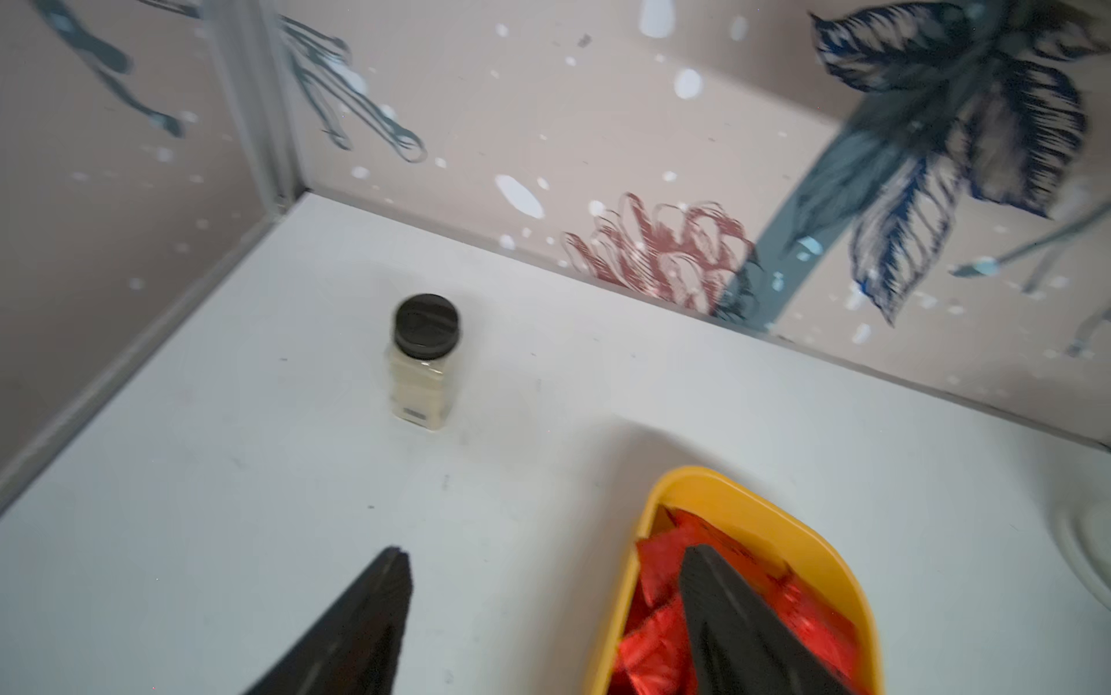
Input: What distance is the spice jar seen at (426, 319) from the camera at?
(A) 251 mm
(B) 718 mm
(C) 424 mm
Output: A
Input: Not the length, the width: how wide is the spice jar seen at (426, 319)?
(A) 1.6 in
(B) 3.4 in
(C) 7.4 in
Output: A
